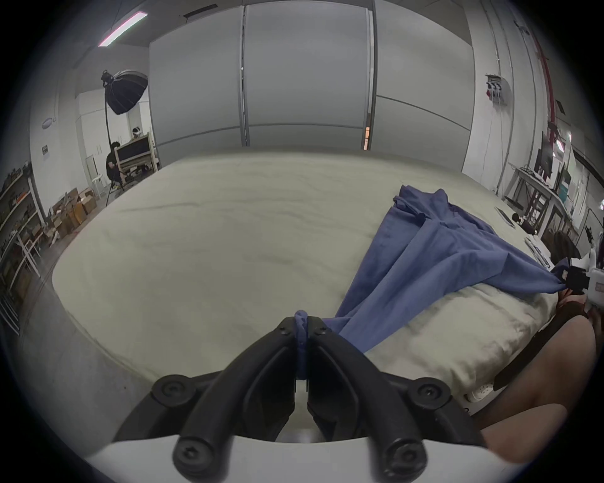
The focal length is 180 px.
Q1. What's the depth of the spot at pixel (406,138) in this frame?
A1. 122.8 cm from the camera.

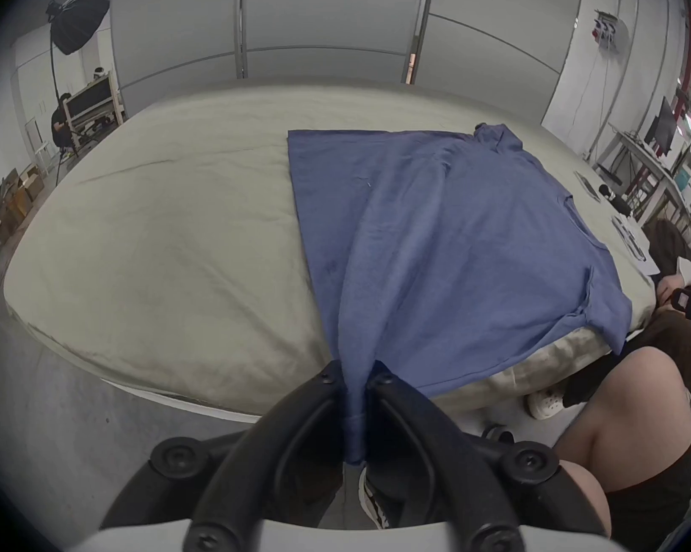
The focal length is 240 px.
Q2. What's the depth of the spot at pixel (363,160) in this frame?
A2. 34.7 cm from the camera.

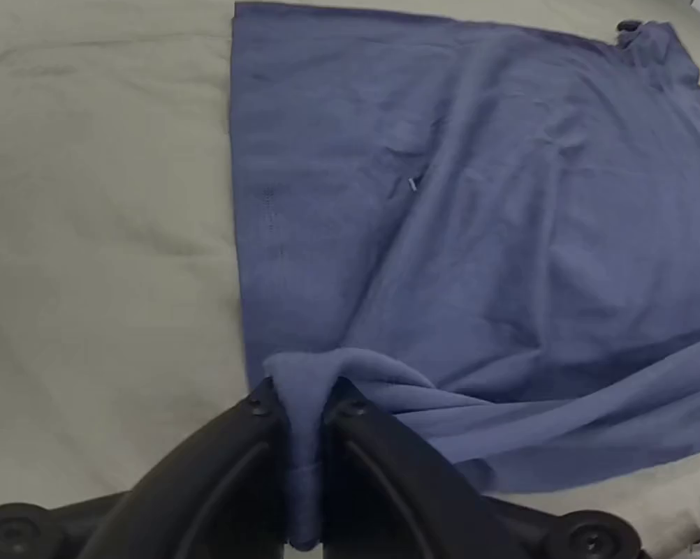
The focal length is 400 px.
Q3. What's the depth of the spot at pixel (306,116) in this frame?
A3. 22.7 cm from the camera.

